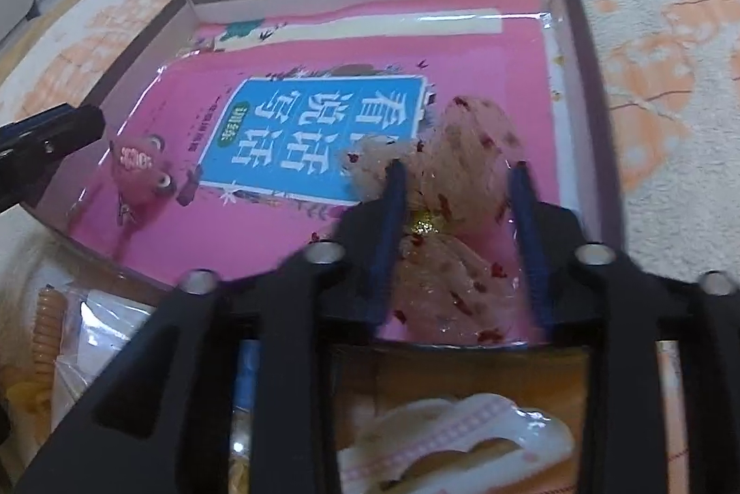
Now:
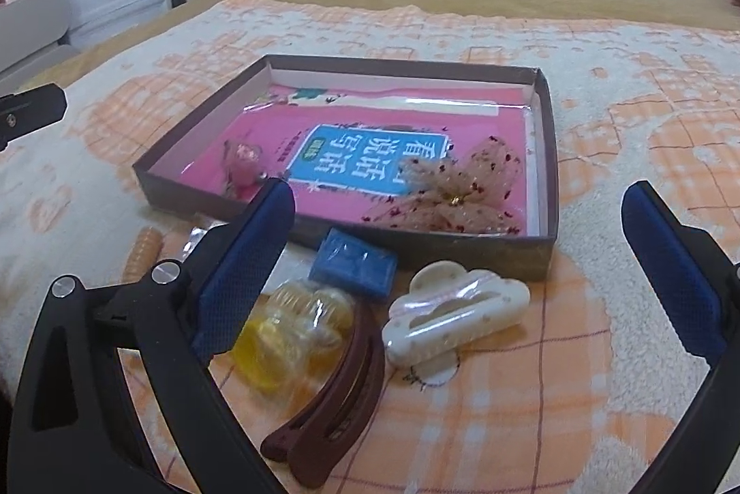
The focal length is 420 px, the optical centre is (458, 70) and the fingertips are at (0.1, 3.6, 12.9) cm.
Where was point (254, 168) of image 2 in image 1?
[149, 177]
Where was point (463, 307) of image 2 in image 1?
[454, 469]
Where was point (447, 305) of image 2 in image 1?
[427, 461]
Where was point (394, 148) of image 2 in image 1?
[344, 110]
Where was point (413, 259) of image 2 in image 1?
[368, 360]
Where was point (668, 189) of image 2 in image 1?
out of view
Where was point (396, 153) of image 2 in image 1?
[346, 120]
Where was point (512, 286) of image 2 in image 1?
[539, 428]
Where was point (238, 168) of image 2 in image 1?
[127, 183]
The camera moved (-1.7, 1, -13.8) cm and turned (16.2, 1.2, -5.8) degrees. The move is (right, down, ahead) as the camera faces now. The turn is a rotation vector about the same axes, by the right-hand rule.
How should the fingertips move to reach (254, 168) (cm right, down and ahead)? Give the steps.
In image 1: (149, 177)
Lens distortion: too large to triangulate
Depth by eye ≈ 28.1 cm
Right of the camera ≈ -15.2 cm
Down from the camera ≈ 7.3 cm
From the fingertips = (right, down, depth) - fingertips = (-15.2, 7.3, 28.1) - (0.1, 3.6, 12.9) = (-15.3, 3.7, 15.2) cm
Between the fingers? no
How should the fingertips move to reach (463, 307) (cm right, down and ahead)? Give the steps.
In image 1: (454, 469)
Lens distortion: too large to triangulate
Depth by eye ≈ 17.8 cm
Right of the camera ≈ 0.2 cm
Down from the camera ≈ 11.3 cm
From the fingertips = (right, down, depth) - fingertips = (0.2, 11.3, 17.8) - (0.1, 3.6, 12.9) = (0.1, 7.7, 4.9) cm
Between the fingers? no
